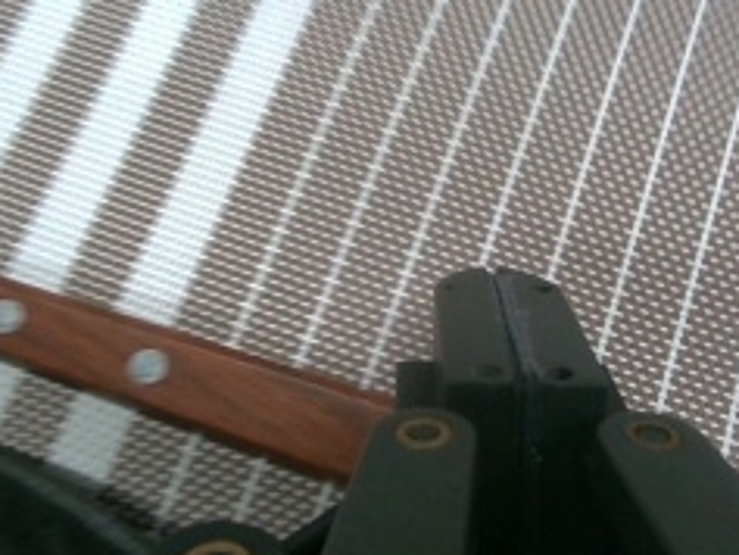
> From this vantage point, how far off is the knife at pixel (160, 369)?
117 mm, roughly.
> Can you tell how far point (388, 132) is from the camera?
Approximately 135 mm.
> So how far away from us is point (463, 169) in this picture?
That's 131 mm.
